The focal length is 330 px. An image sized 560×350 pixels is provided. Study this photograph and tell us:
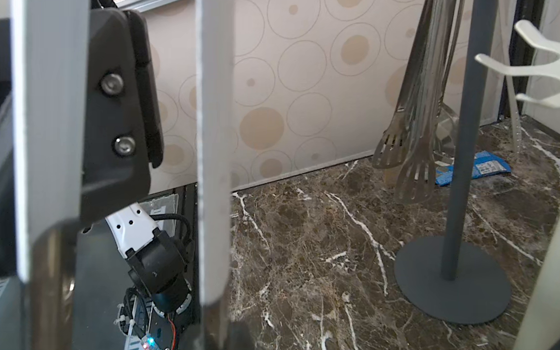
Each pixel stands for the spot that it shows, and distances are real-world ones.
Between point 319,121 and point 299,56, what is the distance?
156mm

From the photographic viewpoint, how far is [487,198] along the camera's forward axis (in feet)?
2.148

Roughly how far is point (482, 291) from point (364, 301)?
6.00 inches

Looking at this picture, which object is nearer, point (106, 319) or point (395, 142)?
point (395, 142)

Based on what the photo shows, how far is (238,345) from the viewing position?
83 mm

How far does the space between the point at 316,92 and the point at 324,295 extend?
1.316ft

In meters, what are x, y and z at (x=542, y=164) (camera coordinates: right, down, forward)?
(0.456, -0.022, 0.696)

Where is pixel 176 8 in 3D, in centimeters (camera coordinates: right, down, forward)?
(-19.6, -29.4, 58.4)

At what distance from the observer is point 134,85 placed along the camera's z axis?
0.109 m

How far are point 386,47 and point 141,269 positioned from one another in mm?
625

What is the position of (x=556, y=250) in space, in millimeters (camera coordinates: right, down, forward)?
(144, 36, 213)

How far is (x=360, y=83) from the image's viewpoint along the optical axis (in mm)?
768

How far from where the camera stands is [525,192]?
0.653m

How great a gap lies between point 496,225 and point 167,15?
2.144 ft

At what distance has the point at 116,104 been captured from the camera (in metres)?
0.105

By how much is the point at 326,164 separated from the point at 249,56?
323mm

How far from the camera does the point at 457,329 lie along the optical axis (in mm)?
498

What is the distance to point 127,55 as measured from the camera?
0.105 metres

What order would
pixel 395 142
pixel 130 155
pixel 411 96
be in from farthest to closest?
pixel 395 142 → pixel 411 96 → pixel 130 155

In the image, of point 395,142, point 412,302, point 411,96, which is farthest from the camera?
point 412,302

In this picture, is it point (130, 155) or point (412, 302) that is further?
point (412, 302)

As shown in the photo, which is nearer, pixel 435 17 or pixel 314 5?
pixel 435 17

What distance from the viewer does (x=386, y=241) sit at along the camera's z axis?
0.615 metres
